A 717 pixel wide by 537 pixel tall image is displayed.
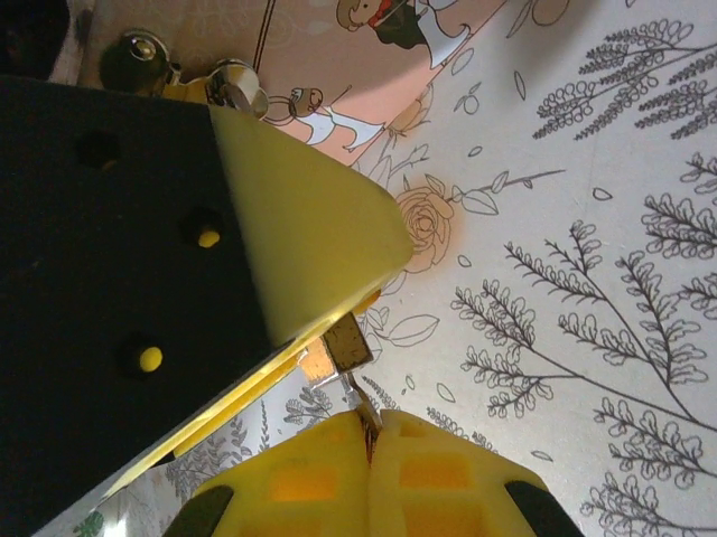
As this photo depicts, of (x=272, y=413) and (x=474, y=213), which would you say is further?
(x=272, y=413)

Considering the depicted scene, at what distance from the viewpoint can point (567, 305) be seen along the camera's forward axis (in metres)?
0.10

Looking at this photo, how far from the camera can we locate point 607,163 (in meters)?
0.09

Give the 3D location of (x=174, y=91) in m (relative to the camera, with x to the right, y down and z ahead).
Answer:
(-0.042, -0.040, 0.098)

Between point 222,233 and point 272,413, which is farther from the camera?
point 272,413

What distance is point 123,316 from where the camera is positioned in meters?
0.05

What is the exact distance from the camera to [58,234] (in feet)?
0.17

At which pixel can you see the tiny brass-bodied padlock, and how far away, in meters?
[344,339], 0.078 meters

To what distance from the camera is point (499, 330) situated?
11.0cm

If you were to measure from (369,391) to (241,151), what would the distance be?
0.10 m

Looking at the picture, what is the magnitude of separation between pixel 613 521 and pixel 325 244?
8.3cm

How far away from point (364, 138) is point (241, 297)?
4.10 inches

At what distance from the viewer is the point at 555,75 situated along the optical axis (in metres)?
0.10

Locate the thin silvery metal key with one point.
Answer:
(359,404)

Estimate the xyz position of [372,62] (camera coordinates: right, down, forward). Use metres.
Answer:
(0.003, -0.057, 0.120)

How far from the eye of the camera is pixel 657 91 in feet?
0.28

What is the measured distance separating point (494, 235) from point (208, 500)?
0.09 meters

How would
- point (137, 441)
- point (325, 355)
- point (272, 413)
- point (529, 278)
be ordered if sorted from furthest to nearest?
point (272, 413) > point (529, 278) > point (325, 355) > point (137, 441)

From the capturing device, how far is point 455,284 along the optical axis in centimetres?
12.1
